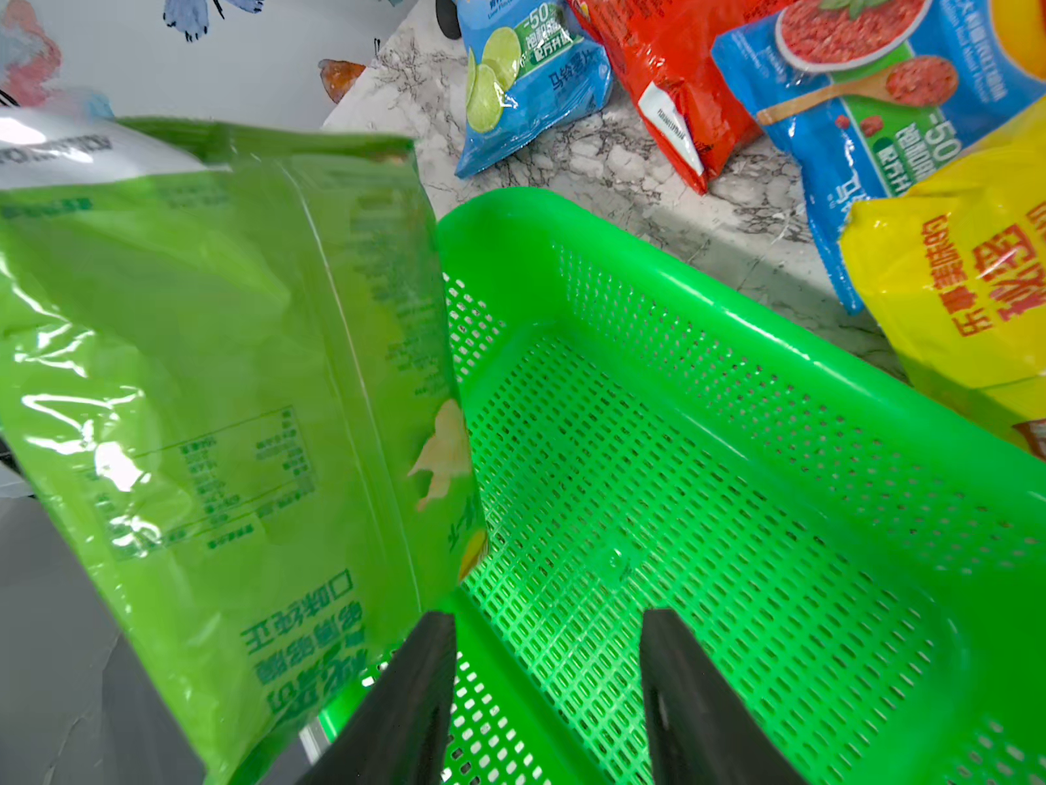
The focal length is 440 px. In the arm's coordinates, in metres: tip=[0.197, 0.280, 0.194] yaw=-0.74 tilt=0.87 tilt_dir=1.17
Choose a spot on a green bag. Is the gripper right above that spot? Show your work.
Green bag: at (182, 296)
Spot straight below the gripper: (651, 590)
Error right in the image ≈ -0.086 m
Error up in the image ≈ 0.075 m
Image right, in the arm's axes = (cos(yaw), sin(yaw)) = (cos(-0.74), sin(-0.74)) = (0.738, -0.674)
Image up, in the arm's axes = (-sin(yaw), cos(yaw)) = (0.674, 0.738)
Move = error right × image right + error up × image up = -0.086 × (0.738, -0.674) + 0.075 × (0.674, 0.738) = (-0.013, 0.113) m
Goal = tip + move = (0.197, 0.280) + (-0.013, 0.113) = (0.184, 0.393) m
Distance to move = √((-0.013)² + 0.113²) = 0.114 m
Lined up (within 0.02 m)? 0.114 ≥ 0.02, so no
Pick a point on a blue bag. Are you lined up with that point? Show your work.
Blue bag: at (539, 72)
Spot straight below the gripper: (651, 590)
Error right in the image ≈ -0.048 m
Error up in the image ≈ 0.336 m
Image right, in the arm's axes = (cos(yaw), sin(yaw)) = (cos(-0.74), sin(-0.74)) = (0.738, -0.674)
Image up, in the arm's axes = (-sin(yaw), cos(yaw)) = (0.674, 0.738)
Move = error right × image right + error up × image up = -0.048 × (0.738, -0.674) + 0.336 × (0.674, 0.738) = (0.191, 0.280) m
Goal = tip + move = (0.197, 0.280) + (0.191, 0.280) = (0.388, 0.560) m
Distance to move = √(0.191² + 0.280²) = 0.339 m
Lined up (within 0.02 m)? 0.339 ≥ 0.02, so no
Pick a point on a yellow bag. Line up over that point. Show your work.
Yellow bag: at (1005, 268)
Spot straight below the gripper: (651, 590)
Error right in the image ≈ 0.152 m
Error up in the image ≈ 0.114 m
Image right, in the arm's axes = (cos(yaw), sin(yaw)) = (cos(-0.74), sin(-0.74)) = (0.738, -0.674)
Image up, in the arm's axes = (-sin(yaw), cos(yaw)) = (0.674, 0.738)
Move = error right × image right + error up × image up = 0.152 × (0.738, -0.674) + 0.114 × (0.674, 0.738) = (0.189, -0.018) m
Goal = tip + move = (0.197, 0.280) + (0.189, -0.018) = (0.386, 0.262) m
Distance to move = √(0.189² + (-0.018)²) = 0.190 m
Lined up before the move (within 0.02 m)? 0.190 ≥ 0.02, so no
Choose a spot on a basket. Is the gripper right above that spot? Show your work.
Basket: at (918, 595)
Spot straight below the gripper: (651, 590)
Error right in the image ≈ 0.127 m
Error up in the image ≈ 0.002 m
Image right, in the arm's axes = (cos(yaw), sin(yaw)) = (cos(-0.74), sin(-0.74)) = (0.738, -0.674)
Image up, in the arm's axes = (-sin(yaw), cos(yaw)) = (0.674, 0.738)
Move = error right × image right + error up × image up = 0.127 × (0.738, -0.674) + 0.002 × (0.674, 0.738) = (0.095, -0.084) m
Goal = tip + move = (0.197, 0.280) + (0.095, -0.084) = (0.292, 0.196) m
Distance to move = √(0.095² + (-0.084)²) = 0.127 m
Lined up (within 0.02 m)? 0.127 ≥ 0.02, so no
